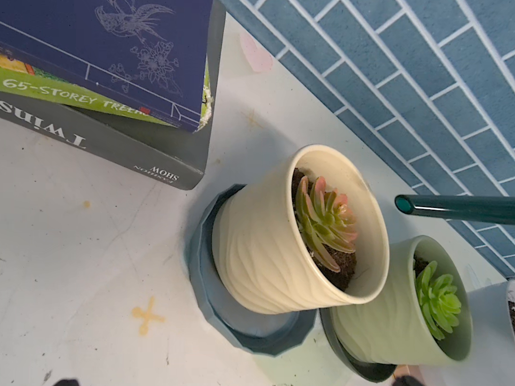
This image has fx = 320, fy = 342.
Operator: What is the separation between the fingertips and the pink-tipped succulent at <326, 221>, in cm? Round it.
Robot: ~14 centimeters
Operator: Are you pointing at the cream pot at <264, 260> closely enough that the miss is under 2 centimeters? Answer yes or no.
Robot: no
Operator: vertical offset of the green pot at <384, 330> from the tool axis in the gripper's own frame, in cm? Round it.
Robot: down by 13 centimeters
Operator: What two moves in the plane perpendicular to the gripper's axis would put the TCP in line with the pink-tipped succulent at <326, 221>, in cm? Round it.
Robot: right by 6 centimeters / down by 2 centimeters
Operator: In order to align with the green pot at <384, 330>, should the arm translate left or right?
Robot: right
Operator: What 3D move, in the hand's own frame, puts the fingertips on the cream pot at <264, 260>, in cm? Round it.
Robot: right by 2 centimeters / down by 4 centimeters / forward by 11 centimeters
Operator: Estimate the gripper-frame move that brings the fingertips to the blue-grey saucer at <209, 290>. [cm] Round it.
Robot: left by 2 centimeters / down by 8 centimeters / forward by 13 centimeters
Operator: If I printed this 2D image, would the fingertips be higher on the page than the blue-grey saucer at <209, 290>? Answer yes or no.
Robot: no
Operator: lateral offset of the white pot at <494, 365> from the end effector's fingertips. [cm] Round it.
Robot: right by 23 centimeters
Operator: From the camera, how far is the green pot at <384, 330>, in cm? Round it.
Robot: ~27 centimeters
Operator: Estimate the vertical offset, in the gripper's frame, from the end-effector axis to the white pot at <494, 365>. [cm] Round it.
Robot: down by 17 centimeters
